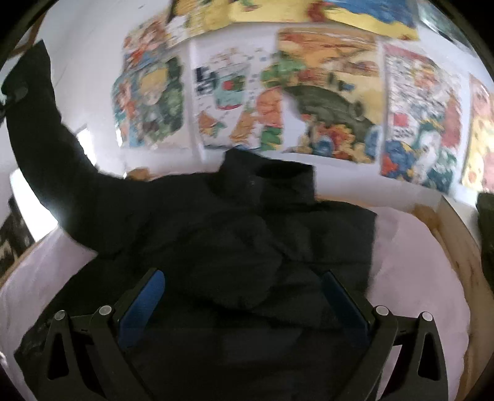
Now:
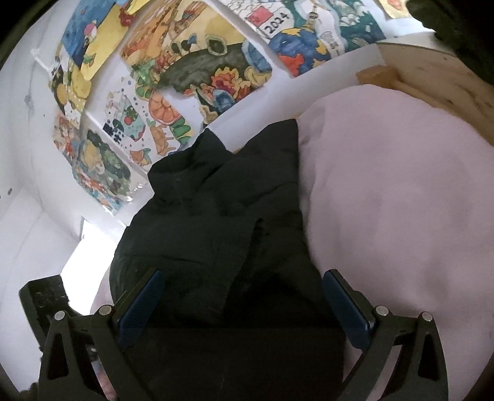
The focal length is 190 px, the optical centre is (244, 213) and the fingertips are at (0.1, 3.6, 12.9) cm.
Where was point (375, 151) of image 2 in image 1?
[423, 273]
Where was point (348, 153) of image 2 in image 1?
[408, 265]
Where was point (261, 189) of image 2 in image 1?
[348, 257]
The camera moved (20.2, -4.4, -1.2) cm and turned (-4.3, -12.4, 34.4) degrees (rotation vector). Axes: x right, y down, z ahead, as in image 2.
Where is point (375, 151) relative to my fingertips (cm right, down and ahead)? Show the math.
Same point in image 1: (423, 273)
Lens distortion: too large to triangulate
Depth by eye: about 14.1 cm
Right of the camera: about 12.4 cm
Down from the camera: about -5.8 cm
From the fingertips = (right, down, depth) - fingertips = (12.4, -5.8, 14.1) - (0.1, 3.6, 12.9) = (12.3, -9.4, 1.2) cm
If I closed now, would that point be between the fingertips? no
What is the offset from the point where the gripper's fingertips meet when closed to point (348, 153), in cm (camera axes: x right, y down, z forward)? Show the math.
Same point in image 1: (408, 265)
Lens distortion: too large to triangulate
Depth by eye: about 17.0 cm
Right of the camera: about 10.9 cm
Down from the camera: about -6.2 cm
From the fingertips = (right, down, depth) - fingertips = (10.9, -6.2, 17.0) - (0.1, 3.6, 12.9) = (10.8, -9.8, 4.1) cm
If I closed now, would that point be between the fingertips? no
